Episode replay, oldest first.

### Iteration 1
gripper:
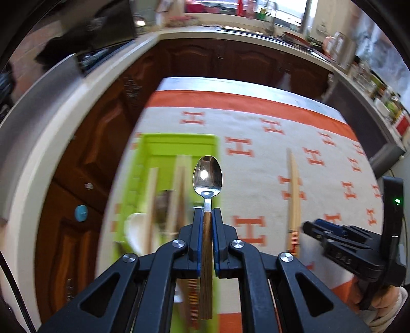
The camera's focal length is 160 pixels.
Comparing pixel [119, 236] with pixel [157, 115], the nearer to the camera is pixel [119, 236].
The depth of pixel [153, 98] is 14.0 inches.

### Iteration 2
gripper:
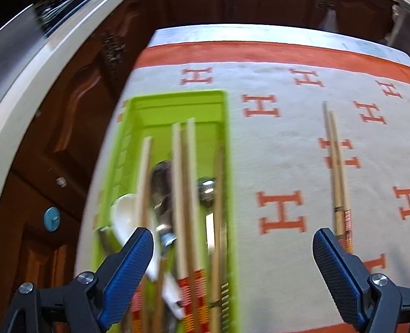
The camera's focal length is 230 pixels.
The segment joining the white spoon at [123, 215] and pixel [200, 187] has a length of 3.2 inches.
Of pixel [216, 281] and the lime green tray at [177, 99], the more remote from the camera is the lime green tray at [177, 99].
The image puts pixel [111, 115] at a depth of 22.1 inches.
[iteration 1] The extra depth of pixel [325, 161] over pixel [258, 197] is 1.9 inches.
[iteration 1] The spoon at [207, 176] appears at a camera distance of 5.6 inches.
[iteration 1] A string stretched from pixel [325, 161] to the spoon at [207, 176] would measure 12.2 inches.
